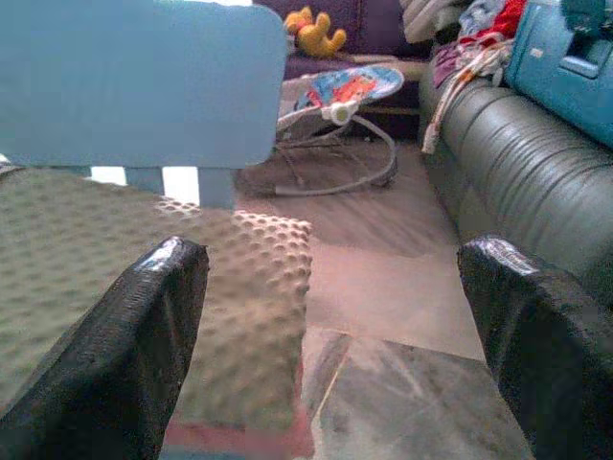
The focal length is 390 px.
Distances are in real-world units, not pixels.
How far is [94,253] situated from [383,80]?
1.26 metres

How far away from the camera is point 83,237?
430mm

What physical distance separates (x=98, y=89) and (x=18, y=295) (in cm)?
24.8

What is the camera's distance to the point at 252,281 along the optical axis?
394 millimetres

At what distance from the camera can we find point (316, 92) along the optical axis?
1539 millimetres

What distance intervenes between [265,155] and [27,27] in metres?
0.30

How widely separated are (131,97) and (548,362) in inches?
20.00

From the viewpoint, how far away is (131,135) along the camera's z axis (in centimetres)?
48.8

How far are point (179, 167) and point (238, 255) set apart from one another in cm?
16.8

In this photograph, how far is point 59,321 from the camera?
354mm

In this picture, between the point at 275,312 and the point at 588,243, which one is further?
the point at 588,243

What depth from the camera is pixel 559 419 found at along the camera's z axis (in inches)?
2.60

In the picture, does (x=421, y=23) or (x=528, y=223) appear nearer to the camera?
(x=528, y=223)

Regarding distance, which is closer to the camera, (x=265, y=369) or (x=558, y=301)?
(x=558, y=301)

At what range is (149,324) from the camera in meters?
0.07

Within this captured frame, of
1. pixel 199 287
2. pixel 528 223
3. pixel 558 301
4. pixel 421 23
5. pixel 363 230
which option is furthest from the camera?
pixel 421 23

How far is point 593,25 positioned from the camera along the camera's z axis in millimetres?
655

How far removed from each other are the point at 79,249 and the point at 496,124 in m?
0.84

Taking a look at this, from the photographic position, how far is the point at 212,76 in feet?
1.53

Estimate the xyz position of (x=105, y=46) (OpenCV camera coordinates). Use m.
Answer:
(-0.231, -0.207, 0.446)

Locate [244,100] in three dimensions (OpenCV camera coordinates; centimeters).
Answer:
(-7.6, -15.6, 47.9)

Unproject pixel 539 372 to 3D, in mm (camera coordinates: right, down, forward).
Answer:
(42, 26, 70)

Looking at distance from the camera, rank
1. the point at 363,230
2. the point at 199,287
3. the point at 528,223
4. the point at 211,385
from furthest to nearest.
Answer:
the point at 363,230 > the point at 528,223 > the point at 211,385 > the point at 199,287
